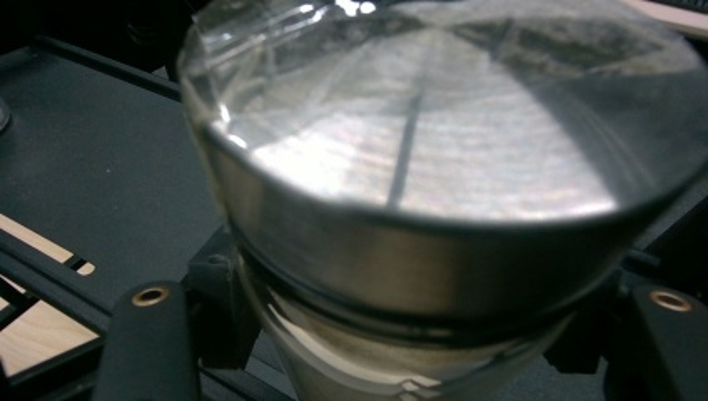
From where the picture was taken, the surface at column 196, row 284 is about 72 millimeters away.
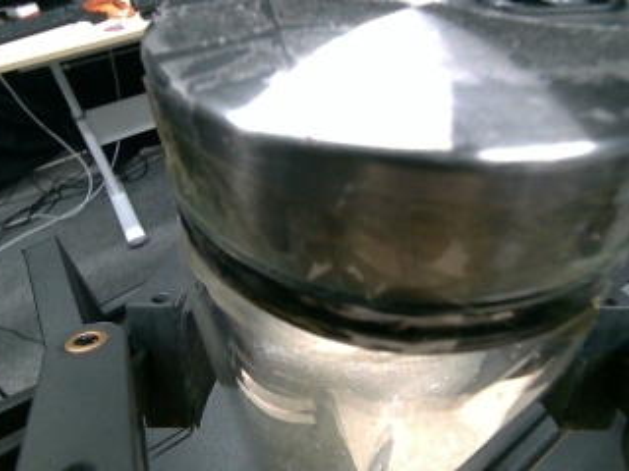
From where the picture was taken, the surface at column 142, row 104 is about 1722 millimeters away.
